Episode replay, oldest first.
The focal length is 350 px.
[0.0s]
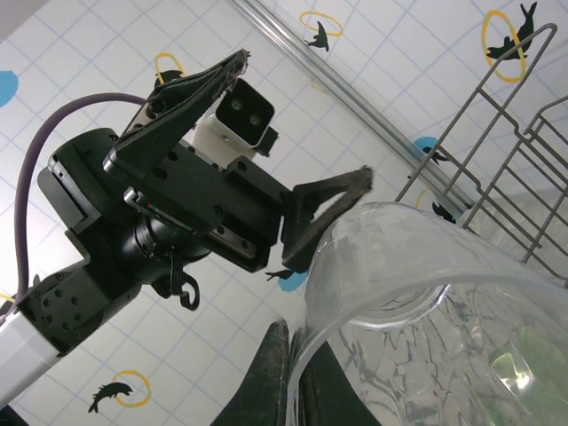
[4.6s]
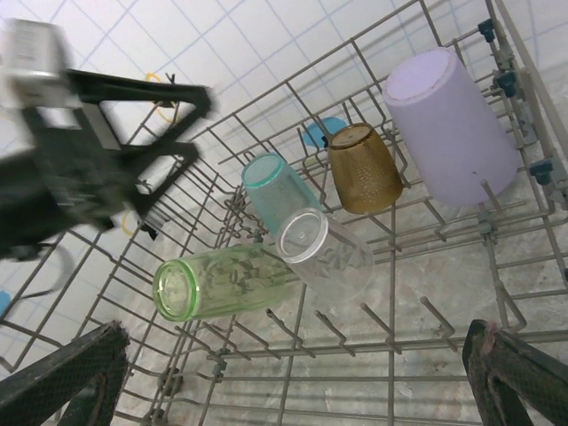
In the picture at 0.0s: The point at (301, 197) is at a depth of 10 in.
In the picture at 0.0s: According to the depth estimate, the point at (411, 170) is 32 in from the camera.
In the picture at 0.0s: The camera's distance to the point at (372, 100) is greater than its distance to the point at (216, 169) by 20 in.
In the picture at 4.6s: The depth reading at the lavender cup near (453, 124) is 11 in.
